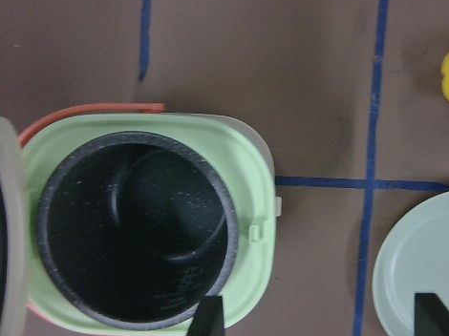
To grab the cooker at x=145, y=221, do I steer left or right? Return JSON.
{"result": "left"}

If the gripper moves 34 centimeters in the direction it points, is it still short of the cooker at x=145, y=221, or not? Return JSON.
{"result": false}

